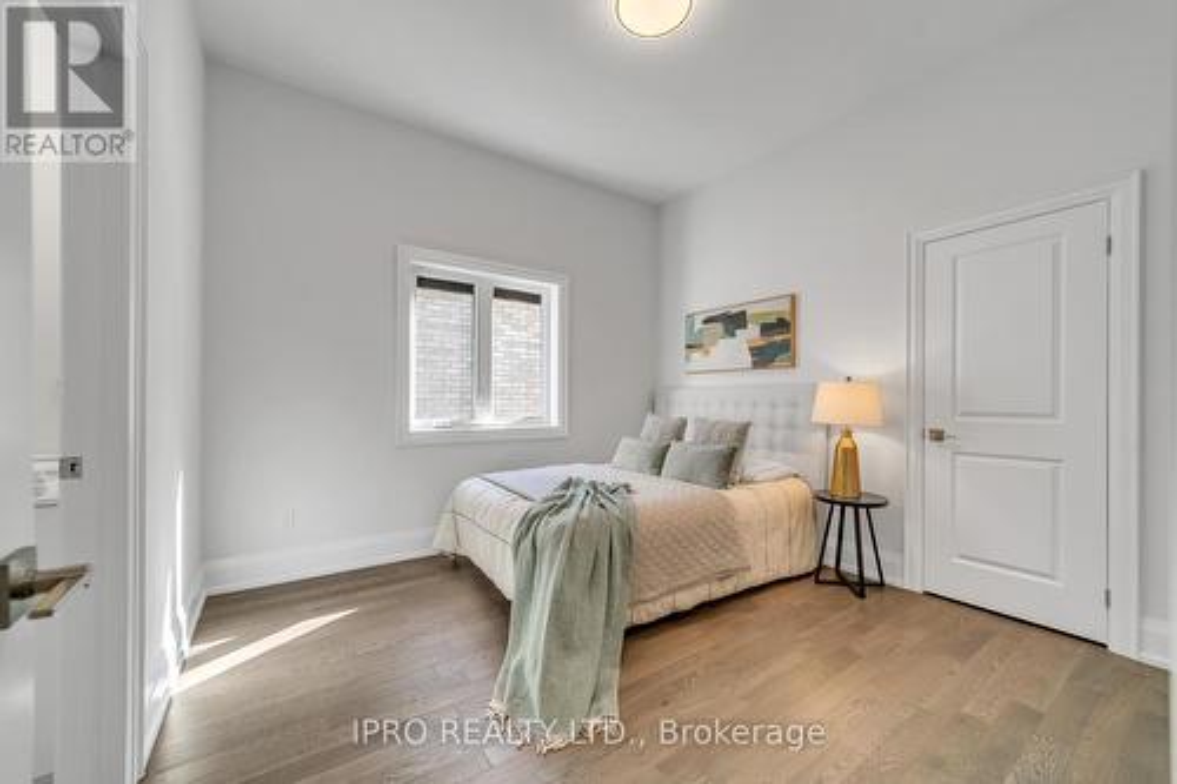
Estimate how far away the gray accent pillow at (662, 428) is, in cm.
351.3
